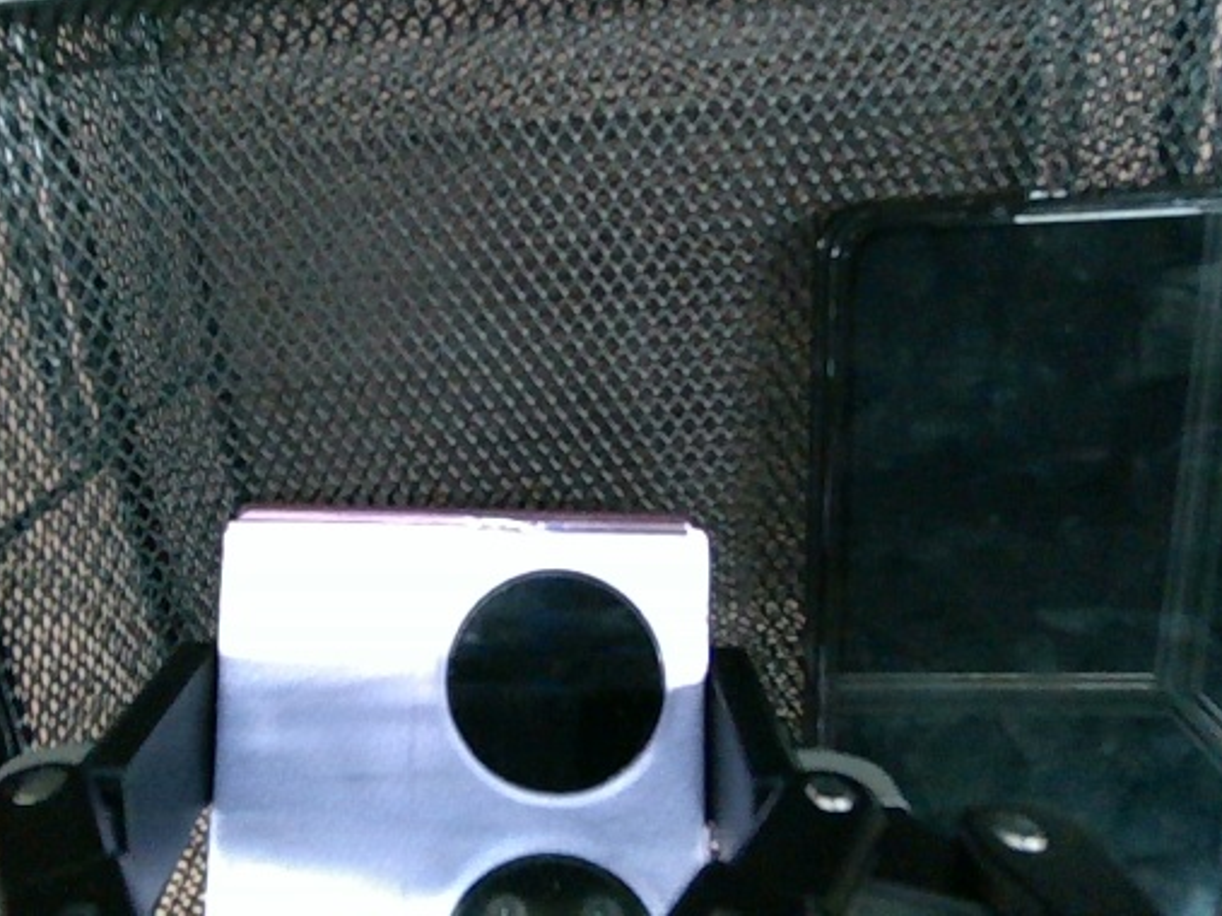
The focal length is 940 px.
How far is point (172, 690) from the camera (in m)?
0.134
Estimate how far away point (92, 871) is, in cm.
9.1
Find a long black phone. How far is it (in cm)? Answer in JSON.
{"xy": [1056, 483], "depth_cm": 14.6}
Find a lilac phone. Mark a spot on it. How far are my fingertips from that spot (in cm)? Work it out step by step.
Where the fingertips would meet: at (470, 680), depth ≈ 16.4 cm
Lilac phone: at (463, 714), depth ≈ 13.6 cm
Ahead = object depth - fingertip depth = 13.6 - 16.4 = -2.8 cm
Right of the fingertips ≈ 0.1 cm
Down from the fingertips ≈ -0.5 cm
Total distance = √(ahead² + right² + down²) = √((-2.8)² + 0.1² + (-0.5)²) = 2.8 cm
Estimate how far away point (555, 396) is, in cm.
28.2
